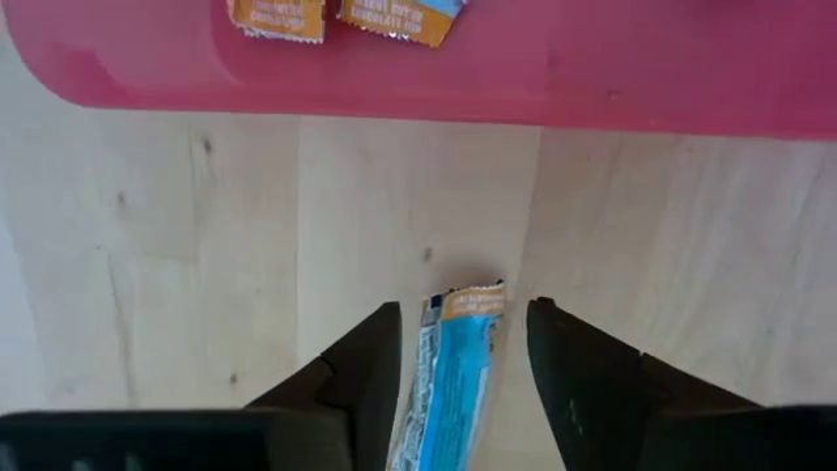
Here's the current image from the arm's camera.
Find how much the blue granola bar located at (451, 366) is above or below the end effector axis, per the wrist camera.
Down: 0.044 meters.
Quick one: lateral offset from the jaws to the pink tray located at (523, 79)?
Right: 0.025 meters.
Along the gripper's pointing direction, how far is the fingertip plane from the pink tray located at (523, 79)?
Approximately 0.061 meters.
vertical offset, wrist-cam image, gripper line to the pink tray located at (523, 79)
Up: 0.058 meters.
What's the camera depth reading for the blue granola bar located at (451, 366)?
Approximately 0.159 meters.
